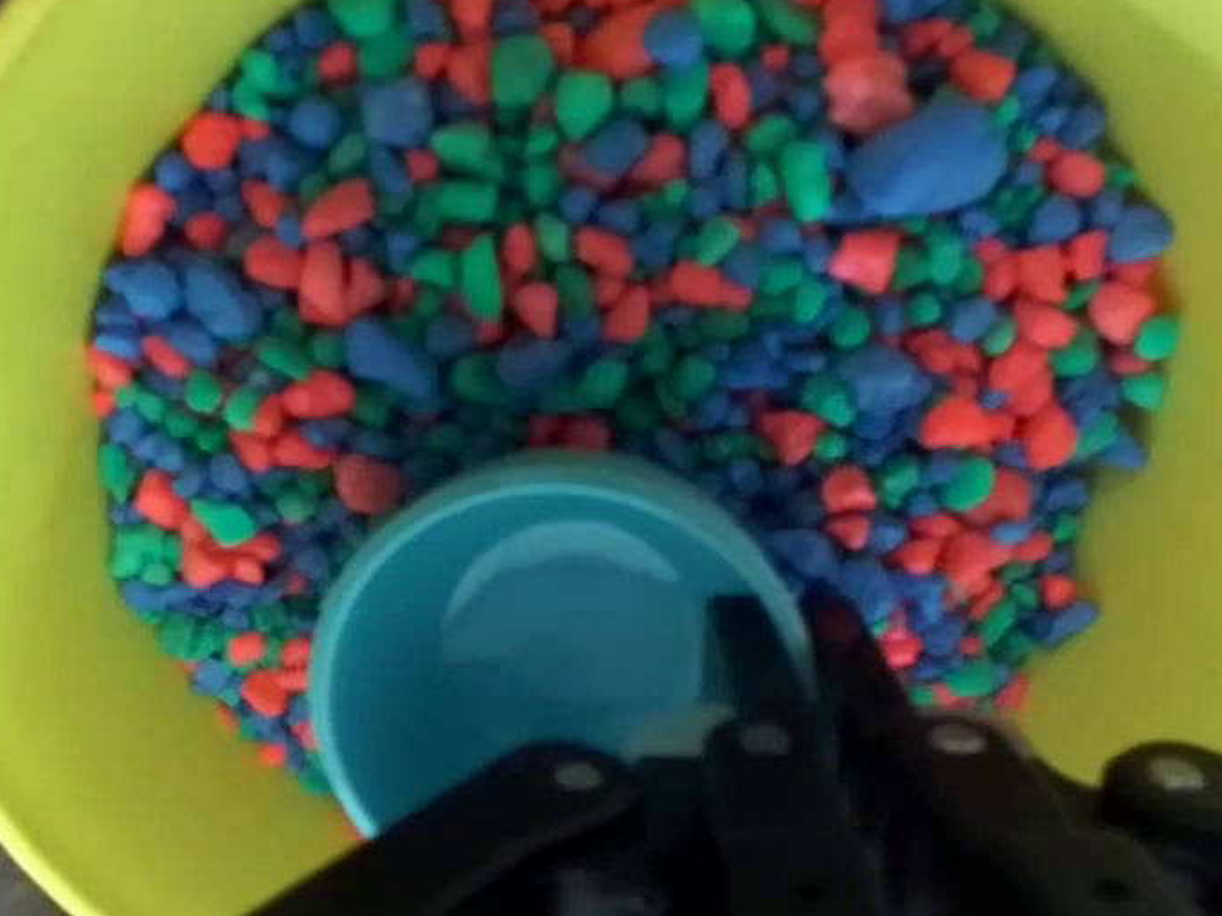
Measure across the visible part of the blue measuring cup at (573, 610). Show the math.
Real size ≈ 5.6 cm
Edge pixels: (311, 680), (765, 559)
Size in pixels = √((765 − 311)² + (680 − 559)²) = 470 px
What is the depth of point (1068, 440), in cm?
17.2
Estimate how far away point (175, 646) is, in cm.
18.7
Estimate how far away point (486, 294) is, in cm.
16.1
